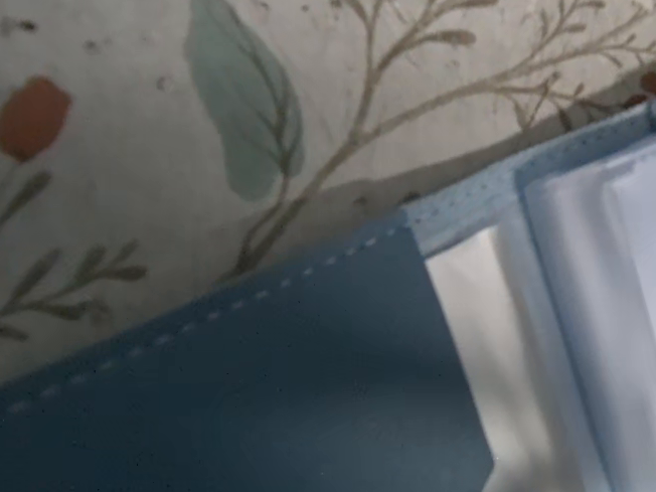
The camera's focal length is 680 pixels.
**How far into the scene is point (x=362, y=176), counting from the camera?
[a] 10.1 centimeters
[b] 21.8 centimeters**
[a] 10.1 centimeters

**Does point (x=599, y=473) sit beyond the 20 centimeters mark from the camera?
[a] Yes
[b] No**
[b] No

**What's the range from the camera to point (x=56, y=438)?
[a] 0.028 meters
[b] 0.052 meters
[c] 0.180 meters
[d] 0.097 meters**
[d] 0.097 meters

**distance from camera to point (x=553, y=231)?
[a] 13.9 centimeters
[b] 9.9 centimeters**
[b] 9.9 centimeters

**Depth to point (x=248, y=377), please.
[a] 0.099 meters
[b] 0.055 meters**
[a] 0.099 meters

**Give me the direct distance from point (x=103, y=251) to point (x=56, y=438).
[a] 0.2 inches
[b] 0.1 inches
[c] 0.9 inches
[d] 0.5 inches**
[c] 0.9 inches

